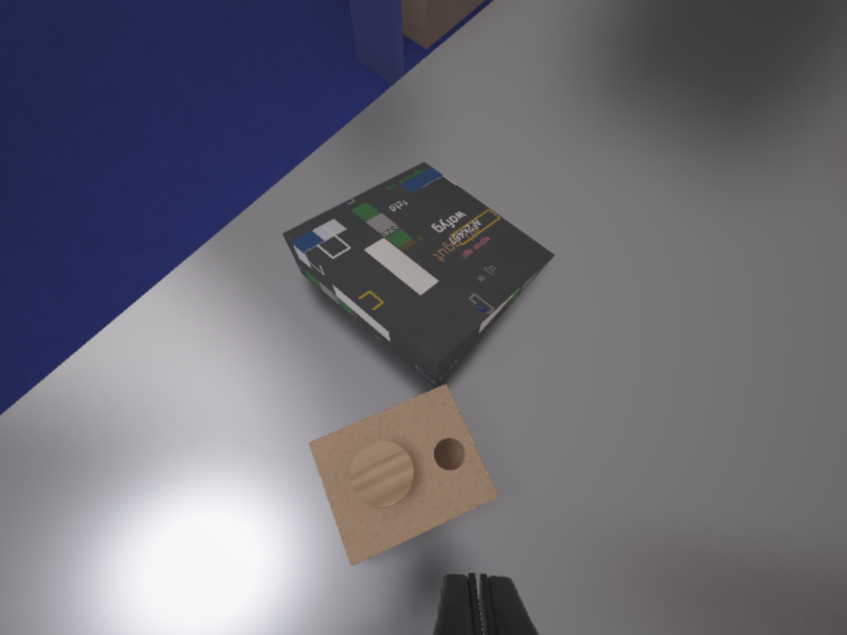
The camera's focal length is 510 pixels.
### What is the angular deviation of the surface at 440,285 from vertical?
68°

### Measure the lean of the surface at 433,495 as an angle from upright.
90°

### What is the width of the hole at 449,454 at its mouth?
2.1 cm

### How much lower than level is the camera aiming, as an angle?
68°

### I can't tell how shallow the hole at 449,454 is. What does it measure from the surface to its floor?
2.2 cm

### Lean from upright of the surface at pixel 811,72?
90°

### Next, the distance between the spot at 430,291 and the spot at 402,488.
13.8 cm

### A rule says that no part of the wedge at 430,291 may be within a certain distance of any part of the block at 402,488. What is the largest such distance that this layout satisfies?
0.7 cm

